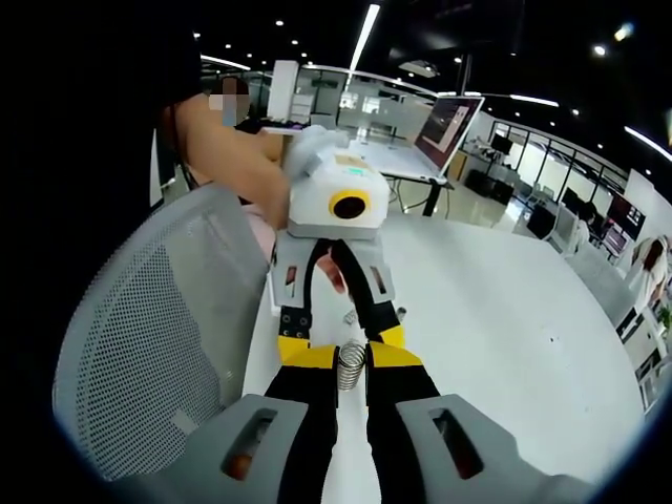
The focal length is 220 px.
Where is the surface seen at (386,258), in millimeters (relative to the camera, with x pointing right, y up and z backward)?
(85, -23, -457)

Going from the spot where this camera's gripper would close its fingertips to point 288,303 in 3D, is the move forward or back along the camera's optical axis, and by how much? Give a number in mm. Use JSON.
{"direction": "forward", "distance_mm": 28}

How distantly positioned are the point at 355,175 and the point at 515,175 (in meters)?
5.716

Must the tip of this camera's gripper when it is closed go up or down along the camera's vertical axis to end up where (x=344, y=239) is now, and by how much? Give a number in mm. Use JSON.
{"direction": "up", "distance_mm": 68}

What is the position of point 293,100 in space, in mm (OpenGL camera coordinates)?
(-1242, 3504, -4332)

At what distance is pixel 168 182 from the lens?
7.526 ft

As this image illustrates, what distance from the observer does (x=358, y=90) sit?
4390mm

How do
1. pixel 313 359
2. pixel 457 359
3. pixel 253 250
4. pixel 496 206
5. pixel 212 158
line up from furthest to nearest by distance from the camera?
1. pixel 496 206
2. pixel 253 250
3. pixel 457 359
4. pixel 212 158
5. pixel 313 359

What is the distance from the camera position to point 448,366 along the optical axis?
0.265m

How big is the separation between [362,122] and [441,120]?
195.09 inches

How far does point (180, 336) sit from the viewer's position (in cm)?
16.9

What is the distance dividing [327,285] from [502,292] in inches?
16.14

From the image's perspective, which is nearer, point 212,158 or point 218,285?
point 212,158

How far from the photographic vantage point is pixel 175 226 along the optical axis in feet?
0.642

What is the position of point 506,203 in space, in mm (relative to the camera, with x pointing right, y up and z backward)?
(3630, 1012, -3999)

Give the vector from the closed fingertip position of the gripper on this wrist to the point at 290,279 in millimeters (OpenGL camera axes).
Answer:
(-45, 38, -35)

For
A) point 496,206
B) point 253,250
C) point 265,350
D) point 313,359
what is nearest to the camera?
point 313,359

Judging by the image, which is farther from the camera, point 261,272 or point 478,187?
point 478,187

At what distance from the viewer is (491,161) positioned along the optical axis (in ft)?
12.840

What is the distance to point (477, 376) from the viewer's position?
25.0cm

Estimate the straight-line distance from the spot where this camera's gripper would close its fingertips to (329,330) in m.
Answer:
0.180

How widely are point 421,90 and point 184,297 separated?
19.851 ft

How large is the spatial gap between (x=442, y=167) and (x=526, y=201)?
205.64 inches

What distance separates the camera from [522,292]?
438 mm

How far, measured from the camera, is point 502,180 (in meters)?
4.011

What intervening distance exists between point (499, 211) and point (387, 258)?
447.3cm

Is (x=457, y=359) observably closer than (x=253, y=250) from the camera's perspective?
Yes
